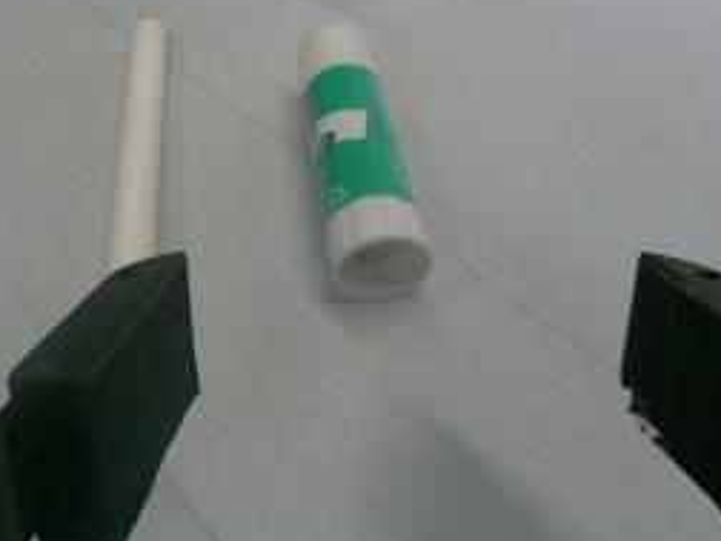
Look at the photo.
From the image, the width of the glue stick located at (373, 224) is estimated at 2 cm.
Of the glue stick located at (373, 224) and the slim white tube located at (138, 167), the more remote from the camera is the slim white tube.
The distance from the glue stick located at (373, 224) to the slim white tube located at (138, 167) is 8 cm.
